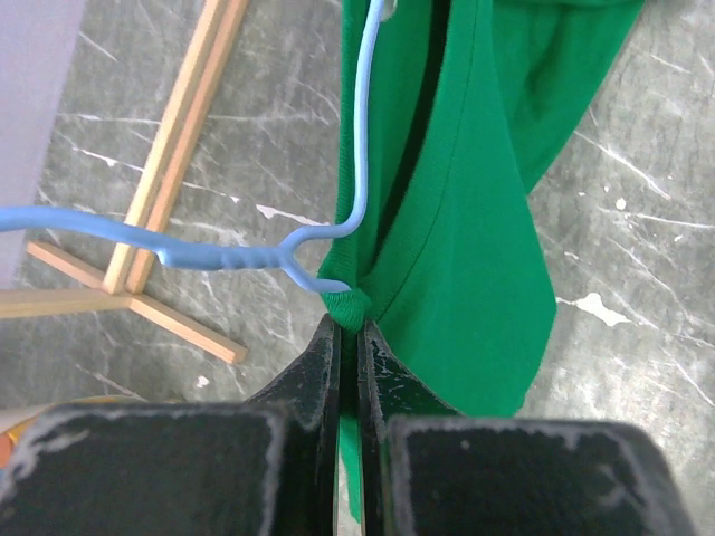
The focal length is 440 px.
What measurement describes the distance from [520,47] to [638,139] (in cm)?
11.5

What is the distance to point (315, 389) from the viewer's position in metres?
0.086

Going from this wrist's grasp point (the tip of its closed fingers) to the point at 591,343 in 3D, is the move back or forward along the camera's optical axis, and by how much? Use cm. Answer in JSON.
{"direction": "forward", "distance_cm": 18.7}

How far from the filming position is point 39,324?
1.587 ft

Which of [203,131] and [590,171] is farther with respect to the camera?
[203,131]

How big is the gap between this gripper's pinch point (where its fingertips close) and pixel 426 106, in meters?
0.092

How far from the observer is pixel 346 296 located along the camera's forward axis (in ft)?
0.427

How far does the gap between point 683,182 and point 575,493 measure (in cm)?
37.9

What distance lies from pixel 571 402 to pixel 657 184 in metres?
0.178

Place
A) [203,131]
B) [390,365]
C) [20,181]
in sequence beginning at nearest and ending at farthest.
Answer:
[390,365]
[203,131]
[20,181]

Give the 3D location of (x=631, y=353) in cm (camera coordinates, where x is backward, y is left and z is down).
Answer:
(-32.9, -20.9, 6.3)

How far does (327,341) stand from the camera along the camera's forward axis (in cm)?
11.6

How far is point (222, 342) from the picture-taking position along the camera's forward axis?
40.5 cm

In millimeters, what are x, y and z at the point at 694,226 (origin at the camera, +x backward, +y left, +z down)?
(-319, -250, -33)

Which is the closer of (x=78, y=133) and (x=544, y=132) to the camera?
(x=544, y=132)

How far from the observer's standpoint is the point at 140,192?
1.312 ft

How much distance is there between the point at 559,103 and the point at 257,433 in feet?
1.180

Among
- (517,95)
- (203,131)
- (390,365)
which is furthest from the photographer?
(203,131)

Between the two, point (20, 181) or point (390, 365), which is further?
point (20, 181)

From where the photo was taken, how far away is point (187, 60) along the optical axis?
38.8 centimetres

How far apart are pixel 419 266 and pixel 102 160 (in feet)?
1.427

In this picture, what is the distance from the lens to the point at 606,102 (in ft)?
1.104

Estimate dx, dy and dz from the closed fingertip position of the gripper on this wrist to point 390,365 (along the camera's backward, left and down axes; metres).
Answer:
(0.050, -0.006, 0.003)

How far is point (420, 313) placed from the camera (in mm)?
176

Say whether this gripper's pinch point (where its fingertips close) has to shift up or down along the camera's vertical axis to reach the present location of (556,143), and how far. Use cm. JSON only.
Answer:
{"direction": "up", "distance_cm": 11.7}

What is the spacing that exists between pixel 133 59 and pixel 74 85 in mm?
81

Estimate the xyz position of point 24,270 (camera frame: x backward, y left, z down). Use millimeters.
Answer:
(-492, 378, 0)
